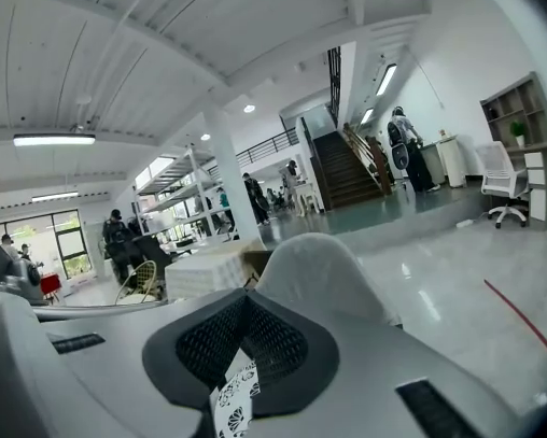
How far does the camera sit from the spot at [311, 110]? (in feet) 22.8 feet.
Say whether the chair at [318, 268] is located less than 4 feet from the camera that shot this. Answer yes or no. Yes.
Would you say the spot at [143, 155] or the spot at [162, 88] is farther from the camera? The spot at [143, 155].
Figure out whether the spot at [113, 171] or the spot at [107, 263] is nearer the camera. The spot at [107, 263].
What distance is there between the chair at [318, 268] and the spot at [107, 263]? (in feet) 9.9 feet.
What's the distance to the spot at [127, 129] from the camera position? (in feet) 6.0 feet.
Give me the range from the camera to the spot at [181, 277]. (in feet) 3.3 feet.
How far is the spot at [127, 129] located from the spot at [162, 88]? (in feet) 3.5 feet.
